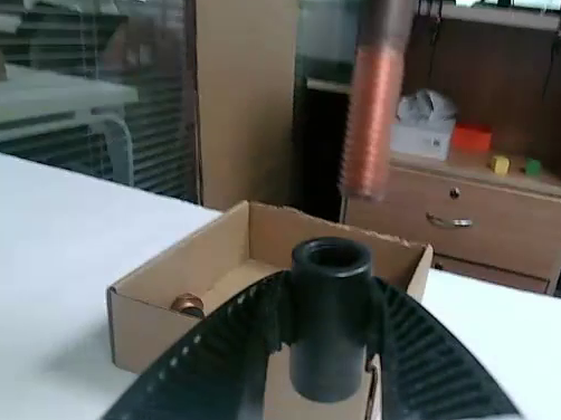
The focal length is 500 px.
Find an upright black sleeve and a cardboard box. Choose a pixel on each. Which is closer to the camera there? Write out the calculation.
Upright black sleeve: pixel (330, 321), depth ≈ 12.2 cm
Cardboard box: pixel (145, 325), depth ≈ 26.8 cm
Comparison: 12.2 < 26.8
Closer to the camera: upright black sleeve
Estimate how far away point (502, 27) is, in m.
1.234
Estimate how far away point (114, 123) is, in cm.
108.4
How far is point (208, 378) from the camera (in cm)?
9.3
